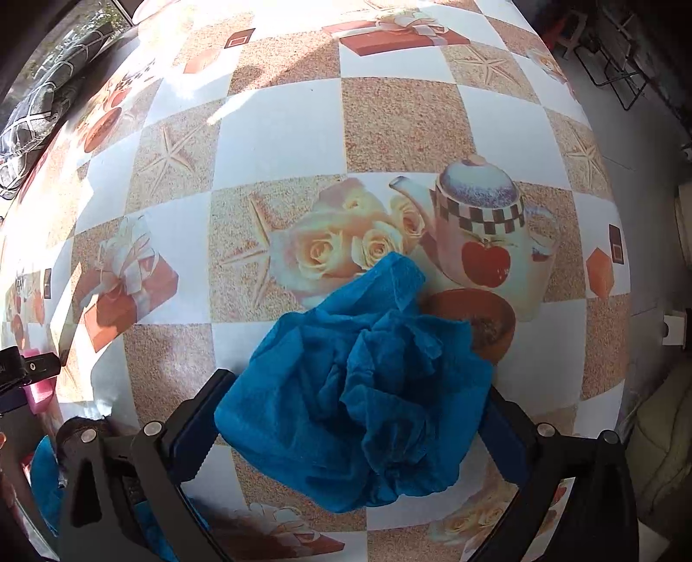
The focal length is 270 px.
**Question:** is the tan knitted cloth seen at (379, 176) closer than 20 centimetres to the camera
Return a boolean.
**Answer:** not found

**Question:** Locate a blue cloth with one point.
**Answer:** (368, 389)

